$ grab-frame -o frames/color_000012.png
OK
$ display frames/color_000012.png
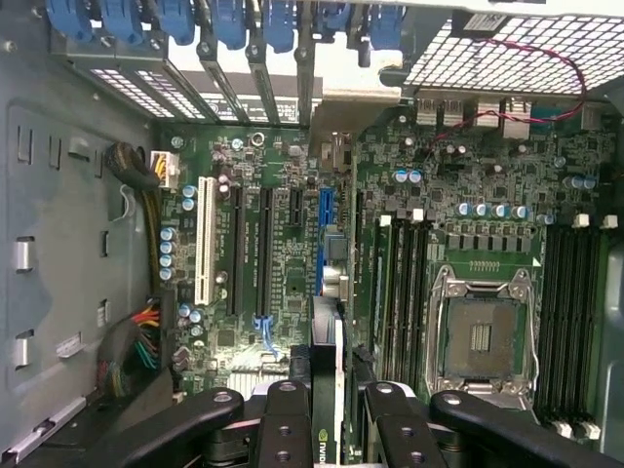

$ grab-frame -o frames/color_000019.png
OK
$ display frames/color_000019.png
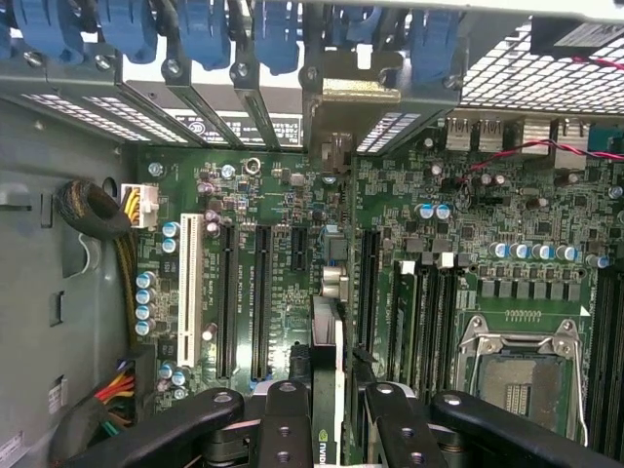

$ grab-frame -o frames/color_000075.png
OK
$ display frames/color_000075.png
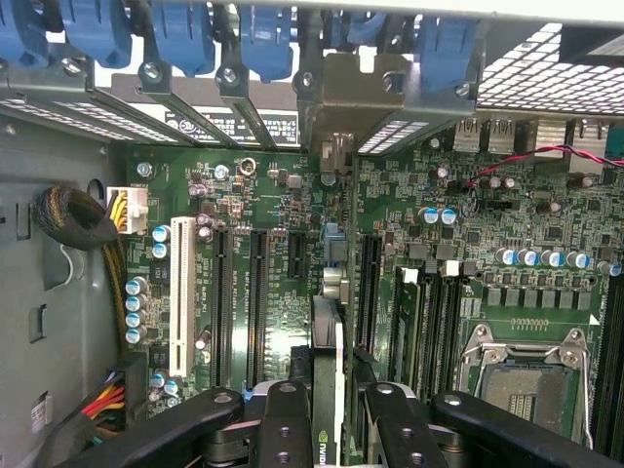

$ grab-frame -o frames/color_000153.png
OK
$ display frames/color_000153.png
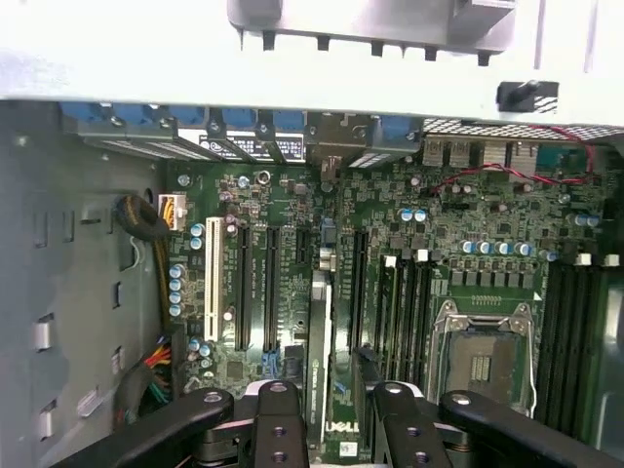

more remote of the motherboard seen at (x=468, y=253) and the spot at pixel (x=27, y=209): motherboard seen at (x=468, y=253)
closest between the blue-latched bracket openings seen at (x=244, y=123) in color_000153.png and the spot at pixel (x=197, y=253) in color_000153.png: blue-latched bracket openings seen at (x=244, y=123) in color_000153.png
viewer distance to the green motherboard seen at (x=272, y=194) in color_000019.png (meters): 0.22
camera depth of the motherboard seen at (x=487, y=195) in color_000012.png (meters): 0.27
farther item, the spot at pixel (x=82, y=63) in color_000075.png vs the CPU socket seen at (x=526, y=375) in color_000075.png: CPU socket seen at (x=526, y=375) in color_000075.png
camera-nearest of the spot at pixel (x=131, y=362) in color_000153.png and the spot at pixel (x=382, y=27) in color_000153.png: spot at pixel (x=131, y=362) in color_000153.png
